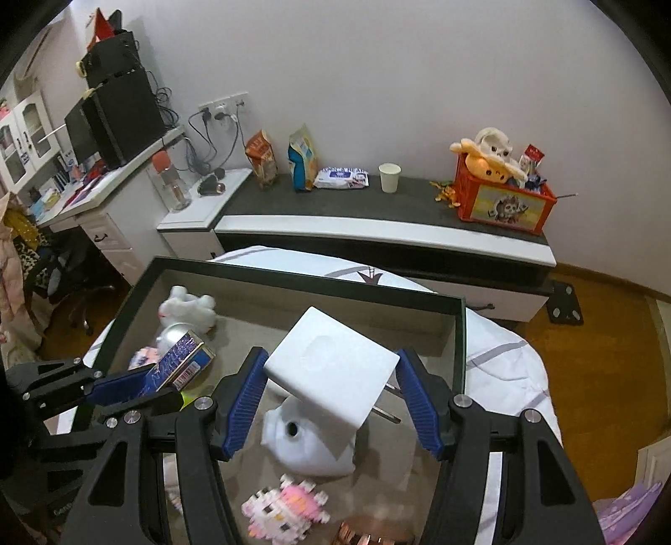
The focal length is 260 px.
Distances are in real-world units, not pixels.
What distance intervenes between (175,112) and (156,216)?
0.491m

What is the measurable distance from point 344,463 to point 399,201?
32.04 inches

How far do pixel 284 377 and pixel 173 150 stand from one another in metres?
1.181

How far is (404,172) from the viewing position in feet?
2.925

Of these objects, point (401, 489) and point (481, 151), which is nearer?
point (401, 489)

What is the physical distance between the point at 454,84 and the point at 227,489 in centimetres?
102.1

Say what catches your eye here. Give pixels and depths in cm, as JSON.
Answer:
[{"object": "white charger", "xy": [331, 372], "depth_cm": 10.3}]

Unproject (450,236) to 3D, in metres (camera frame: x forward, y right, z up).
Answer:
(0.690, 0.351, 0.149)

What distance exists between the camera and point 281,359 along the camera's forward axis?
0.348ft

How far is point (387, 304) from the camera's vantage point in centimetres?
17.5

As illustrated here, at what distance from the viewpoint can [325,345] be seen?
0.110 meters

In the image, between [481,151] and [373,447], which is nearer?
[373,447]

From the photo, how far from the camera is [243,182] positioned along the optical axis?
0.958 meters

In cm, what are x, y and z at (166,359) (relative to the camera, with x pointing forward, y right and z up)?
(12.7, -9.7, -4.3)

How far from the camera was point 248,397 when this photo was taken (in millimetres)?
86

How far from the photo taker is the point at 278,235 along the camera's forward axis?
0.785m

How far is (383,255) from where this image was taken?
2.482ft

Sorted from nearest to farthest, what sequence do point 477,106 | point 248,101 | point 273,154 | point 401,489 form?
point 401,489
point 477,106
point 248,101
point 273,154
